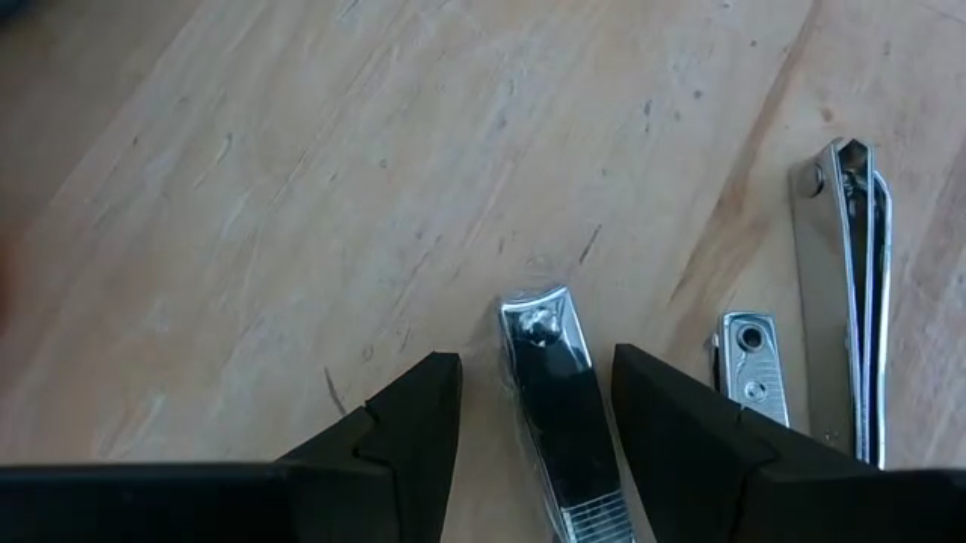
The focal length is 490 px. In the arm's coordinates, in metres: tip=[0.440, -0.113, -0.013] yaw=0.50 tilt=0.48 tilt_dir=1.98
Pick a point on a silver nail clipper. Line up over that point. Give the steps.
Silver nail clipper: pixel (551, 376)
Going straight down, the gripper lands at: (532, 361)
Gap right in the picture ~ 0.001 m
Gap up in the picture ~ -0.003 m
Picture right, in the arm's axes = (cos(yaw), sin(yaw)) = (cos(0.50), sin(0.50)) = (0.878, 0.479)
Picture up, in the arm's axes = (-sin(yaw), cos(yaw)) = (-0.479, 0.878)
Move = gap right * picture right + gap up * picture up = 0.001 * (0.878, 0.479) + (-0.003) * (-0.479, 0.878) = (0.002, -0.002) m
Target = tip + move = (0.440, -0.113) + (0.002, -0.002) = (0.442, -0.115) m
Length of the move = sqrt(0.002**2 + (-0.002)**2) = 0.003 m
Lined up before the move (within 0.02 m)? 0.003 < 0.02, so yes
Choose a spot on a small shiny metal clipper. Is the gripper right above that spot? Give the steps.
Small shiny metal clipper: pixel (839, 189)
Going straight down, the gripper lands at: (532, 361)
Gap right in the picture ~ 0.059 m
Gap up in the picture ~ 0.034 m
Picture right, in the arm's axes = (cos(yaw), sin(yaw)) = (cos(0.50), sin(0.50)) = (0.878, 0.479)
Picture up, in the arm's axes = (-sin(yaw), cos(yaw)) = (-0.479, 0.878)
Move = gap right * picture right + gap up * picture up = 0.059 * (0.878, 0.479) + 0.034 * (-0.479, 0.878) = (0.036, 0.058) m
Target = tip + move = (0.440, -0.113) + (0.036, 0.058) = (0.476, -0.055) m
Length of the move = sqrt(0.036**2 + 0.058**2) = 0.068 m
Lined up (within 0.02 m)? 0.068 >= 0.02, so no
